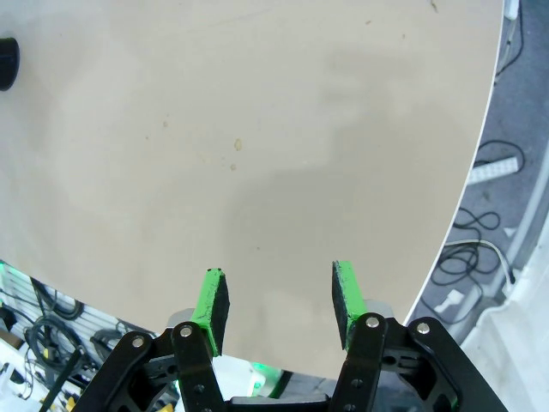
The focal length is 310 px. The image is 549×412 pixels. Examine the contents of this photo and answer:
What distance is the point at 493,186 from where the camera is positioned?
1.078 metres

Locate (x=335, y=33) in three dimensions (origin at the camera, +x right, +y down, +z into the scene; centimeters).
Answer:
(5.2, -15.3, 23.4)

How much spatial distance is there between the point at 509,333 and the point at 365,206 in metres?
1.346

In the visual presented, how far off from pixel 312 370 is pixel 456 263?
1132 millimetres

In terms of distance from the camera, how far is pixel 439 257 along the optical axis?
1.225 m

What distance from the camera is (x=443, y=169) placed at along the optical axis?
0.866 feet

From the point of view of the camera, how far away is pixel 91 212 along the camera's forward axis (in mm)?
341

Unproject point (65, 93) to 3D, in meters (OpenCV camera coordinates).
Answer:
(-0.246, -0.139, 0.288)

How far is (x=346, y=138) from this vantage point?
0.268 m

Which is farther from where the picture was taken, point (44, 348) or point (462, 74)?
point (44, 348)

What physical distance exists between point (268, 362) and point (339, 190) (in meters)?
0.257

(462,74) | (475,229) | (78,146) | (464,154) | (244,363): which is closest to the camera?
(462,74)

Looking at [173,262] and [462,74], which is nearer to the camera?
[462,74]

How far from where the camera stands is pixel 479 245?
46.27 inches

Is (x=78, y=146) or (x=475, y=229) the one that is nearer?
(x=78, y=146)

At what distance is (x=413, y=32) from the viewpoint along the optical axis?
222 millimetres

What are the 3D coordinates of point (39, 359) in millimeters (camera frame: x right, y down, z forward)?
(-714, 444, 668)

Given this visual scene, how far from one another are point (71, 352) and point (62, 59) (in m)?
0.804

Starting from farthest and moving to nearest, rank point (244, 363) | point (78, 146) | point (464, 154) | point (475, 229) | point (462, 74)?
point (475, 229), point (244, 363), point (78, 146), point (464, 154), point (462, 74)

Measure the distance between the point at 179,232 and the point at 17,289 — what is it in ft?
2.453

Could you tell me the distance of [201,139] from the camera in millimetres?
288

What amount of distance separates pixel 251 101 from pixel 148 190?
146 mm

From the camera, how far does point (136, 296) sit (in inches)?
14.93
